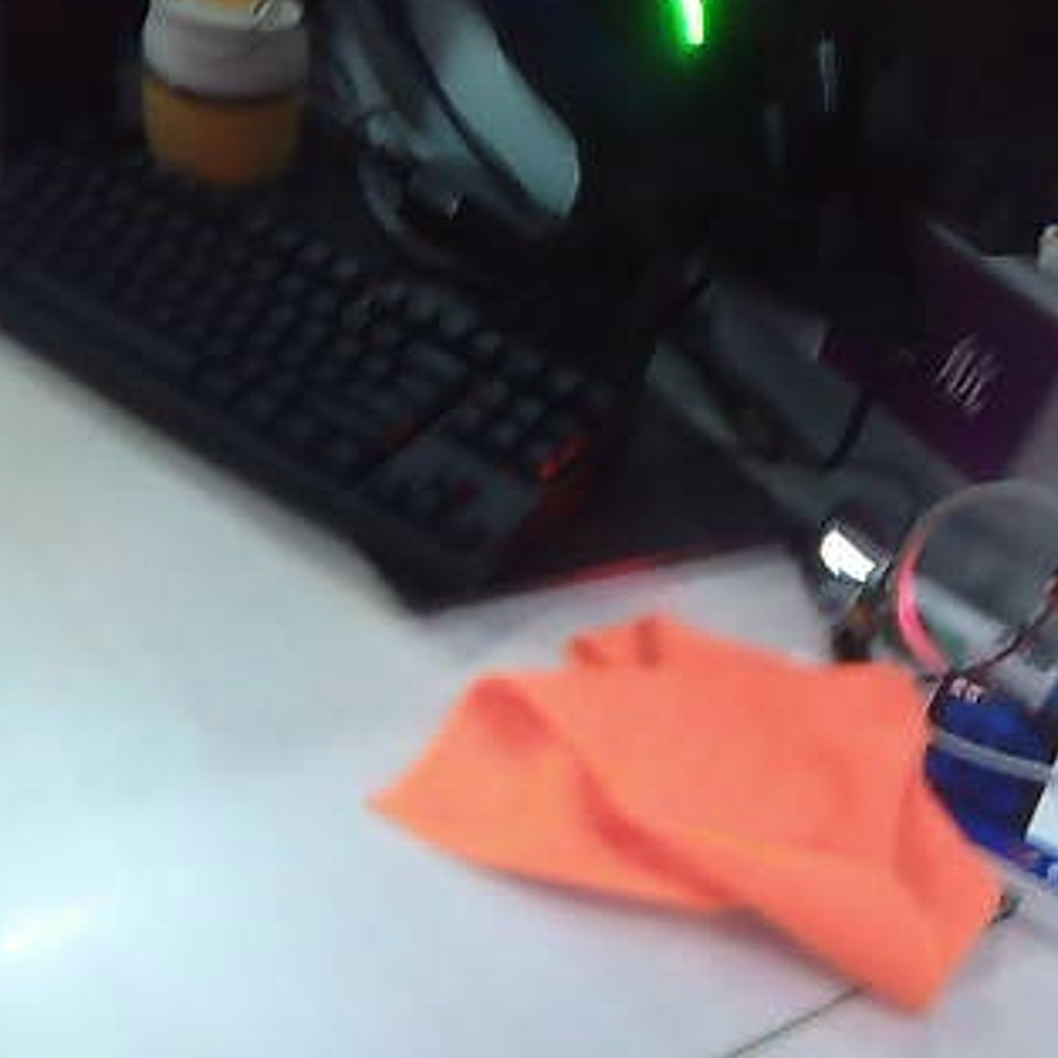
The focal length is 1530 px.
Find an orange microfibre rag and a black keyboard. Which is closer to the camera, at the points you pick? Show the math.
Orange microfibre rag: pixel (687, 768), depth ≈ 58.4 cm
Black keyboard: pixel (343, 380), depth ≈ 70.7 cm
Comparison: 58.4 < 70.7
Closer: orange microfibre rag
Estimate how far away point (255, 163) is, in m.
0.82
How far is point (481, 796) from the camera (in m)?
0.59
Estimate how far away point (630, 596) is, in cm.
70.2
